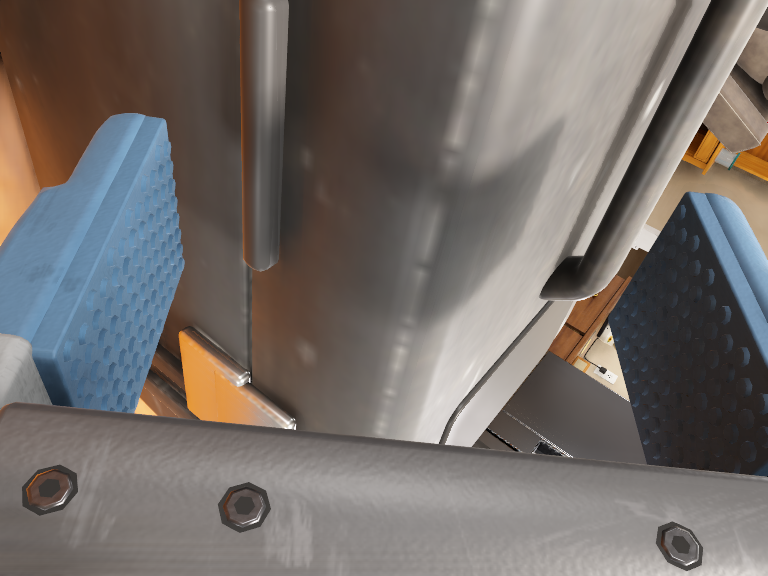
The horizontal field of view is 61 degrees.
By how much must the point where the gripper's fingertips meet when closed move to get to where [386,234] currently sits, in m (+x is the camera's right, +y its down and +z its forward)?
(-0.006, 0.000, 0.006)

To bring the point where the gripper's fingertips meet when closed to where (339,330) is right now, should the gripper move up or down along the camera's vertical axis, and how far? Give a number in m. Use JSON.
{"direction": "down", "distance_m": 0.022}

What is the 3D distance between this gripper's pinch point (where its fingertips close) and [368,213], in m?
0.012

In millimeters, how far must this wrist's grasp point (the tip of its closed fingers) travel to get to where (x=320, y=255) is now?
31

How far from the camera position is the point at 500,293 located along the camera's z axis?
182 mm

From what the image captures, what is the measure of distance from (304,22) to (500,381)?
181 millimetres

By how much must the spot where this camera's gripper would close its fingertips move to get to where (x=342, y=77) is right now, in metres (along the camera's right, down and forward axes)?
(-0.014, -0.028, -0.010)

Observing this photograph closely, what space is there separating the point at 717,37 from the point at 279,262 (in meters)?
0.123

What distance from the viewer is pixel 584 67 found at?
0.130m

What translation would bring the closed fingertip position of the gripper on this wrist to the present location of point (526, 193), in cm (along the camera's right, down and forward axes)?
(2.6, -1.0, 1.5)

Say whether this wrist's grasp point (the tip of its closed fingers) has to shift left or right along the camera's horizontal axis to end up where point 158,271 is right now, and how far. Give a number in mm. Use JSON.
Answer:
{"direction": "left", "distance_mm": 48}

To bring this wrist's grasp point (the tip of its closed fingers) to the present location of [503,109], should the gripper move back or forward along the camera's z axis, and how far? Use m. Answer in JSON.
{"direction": "back", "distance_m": 0.019}

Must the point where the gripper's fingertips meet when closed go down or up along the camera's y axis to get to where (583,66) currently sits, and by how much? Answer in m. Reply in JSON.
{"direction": "up", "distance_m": 0.033}

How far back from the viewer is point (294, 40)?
4.81 inches

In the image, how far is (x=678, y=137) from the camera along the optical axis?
0.181 meters

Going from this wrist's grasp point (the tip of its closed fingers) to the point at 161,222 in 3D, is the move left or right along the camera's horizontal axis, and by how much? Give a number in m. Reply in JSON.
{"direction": "left", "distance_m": 0.046}

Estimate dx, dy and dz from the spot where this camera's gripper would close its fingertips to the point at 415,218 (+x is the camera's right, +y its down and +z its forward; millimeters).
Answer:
(0, -2, -1)

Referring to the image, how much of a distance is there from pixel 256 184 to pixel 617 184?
16.1 centimetres

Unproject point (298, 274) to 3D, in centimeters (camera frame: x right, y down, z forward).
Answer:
(-2.1, -0.3, 16.3)

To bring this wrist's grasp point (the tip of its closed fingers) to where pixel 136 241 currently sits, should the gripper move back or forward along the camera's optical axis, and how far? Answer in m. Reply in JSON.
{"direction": "back", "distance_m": 0.029}
